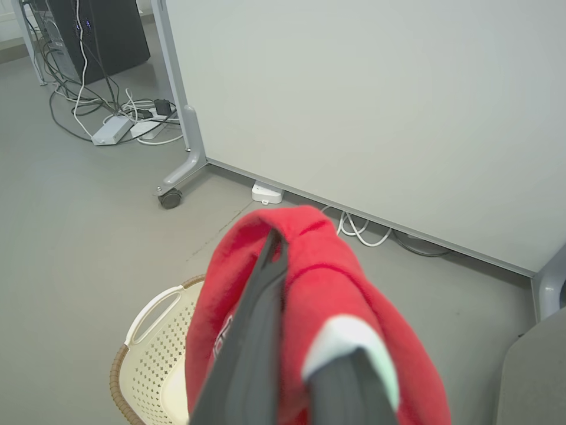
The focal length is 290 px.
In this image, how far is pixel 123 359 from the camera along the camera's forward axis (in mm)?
410

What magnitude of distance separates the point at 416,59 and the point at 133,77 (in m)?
1.672

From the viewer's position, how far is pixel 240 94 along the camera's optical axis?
696 mm

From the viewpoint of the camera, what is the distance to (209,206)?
2.839ft

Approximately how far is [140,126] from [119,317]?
857 millimetres

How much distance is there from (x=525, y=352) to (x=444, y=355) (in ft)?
0.622

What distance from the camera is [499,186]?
0.517 metres

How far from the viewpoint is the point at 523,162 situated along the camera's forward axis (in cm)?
47.0

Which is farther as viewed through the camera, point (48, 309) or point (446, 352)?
point (48, 309)

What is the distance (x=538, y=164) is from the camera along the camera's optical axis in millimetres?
461

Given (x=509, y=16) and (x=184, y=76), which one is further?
(x=184, y=76)

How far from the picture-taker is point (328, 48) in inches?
20.74

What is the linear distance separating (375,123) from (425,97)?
0.341ft

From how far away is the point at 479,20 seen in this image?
0.391 meters

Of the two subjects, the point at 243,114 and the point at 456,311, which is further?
the point at 243,114

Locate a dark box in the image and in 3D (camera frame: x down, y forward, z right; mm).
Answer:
(98, 35), at (-910, 1477, -949)

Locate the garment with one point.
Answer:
(323, 294)

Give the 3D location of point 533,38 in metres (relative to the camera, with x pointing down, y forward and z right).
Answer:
(-0.245, 0.370, 0.351)

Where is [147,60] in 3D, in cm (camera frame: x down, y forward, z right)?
(-97.0, 184.6, -86.5)
